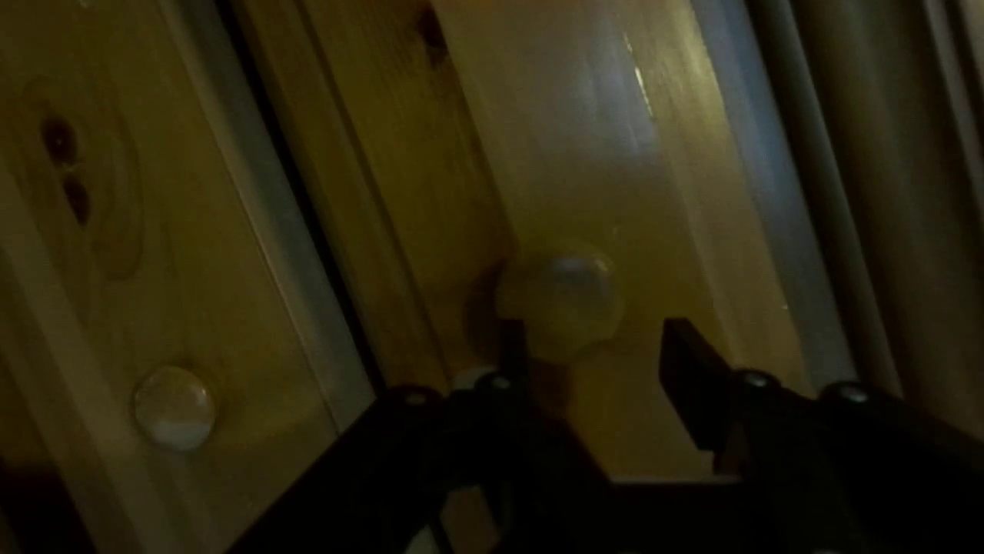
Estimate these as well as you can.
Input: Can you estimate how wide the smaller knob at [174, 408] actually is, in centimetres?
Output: 4.5 centimetres
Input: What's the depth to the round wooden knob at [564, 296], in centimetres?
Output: 17.7 centimetres
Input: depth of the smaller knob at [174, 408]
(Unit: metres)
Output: 0.282 metres
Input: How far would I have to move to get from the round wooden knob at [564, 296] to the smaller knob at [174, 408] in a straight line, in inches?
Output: 8.6 inches
